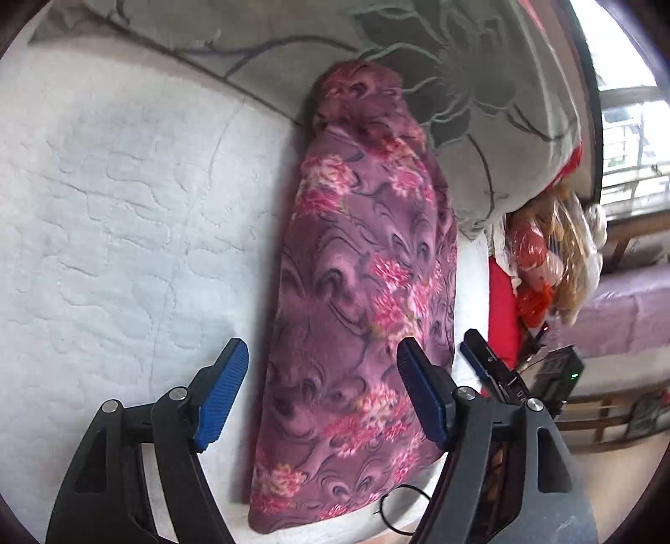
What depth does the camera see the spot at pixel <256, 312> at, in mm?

144

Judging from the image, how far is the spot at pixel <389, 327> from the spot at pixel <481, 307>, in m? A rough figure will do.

0.37

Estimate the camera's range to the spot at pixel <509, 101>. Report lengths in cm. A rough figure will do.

18

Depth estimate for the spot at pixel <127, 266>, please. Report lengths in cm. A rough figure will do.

10

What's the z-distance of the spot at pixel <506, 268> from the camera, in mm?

617

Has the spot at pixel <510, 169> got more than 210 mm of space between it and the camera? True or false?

True.

